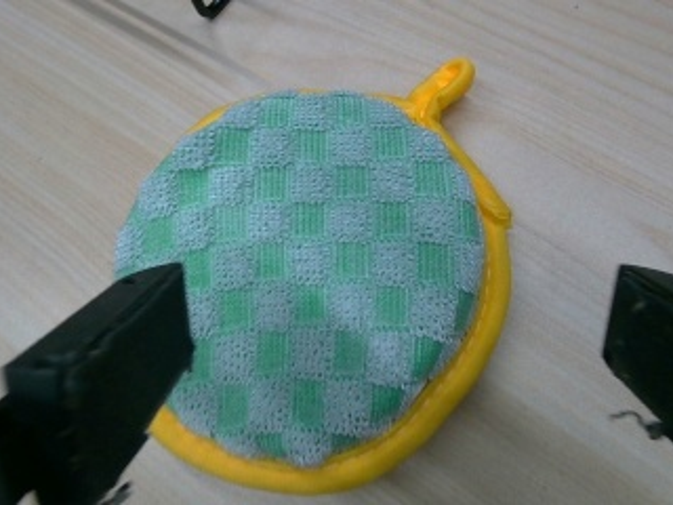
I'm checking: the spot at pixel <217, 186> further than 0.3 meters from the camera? no
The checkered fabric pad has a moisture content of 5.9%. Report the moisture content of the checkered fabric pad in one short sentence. The pad's moisture content is 5.9%.
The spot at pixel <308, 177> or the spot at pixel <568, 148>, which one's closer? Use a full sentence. Of the spot at pixel <568, 148> and the spot at pixel <308, 177>, the camera is closer to the spot at pixel <308, 177>.
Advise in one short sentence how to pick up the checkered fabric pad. Pinch the pad gently by its edge or its loop, since it's soft.
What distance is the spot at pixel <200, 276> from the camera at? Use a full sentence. The spot at pixel <200, 276> lies at roughly 0.125 meters from the camera.
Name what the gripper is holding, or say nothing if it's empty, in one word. Nothing
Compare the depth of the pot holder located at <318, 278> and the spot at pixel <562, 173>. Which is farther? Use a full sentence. From the camera's viewpoint, the farther of the pot holder located at <318, 278> and the spot at pixel <562, 173> is the spot at pixel <562, 173>.
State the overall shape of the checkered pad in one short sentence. The checkered pad is round.
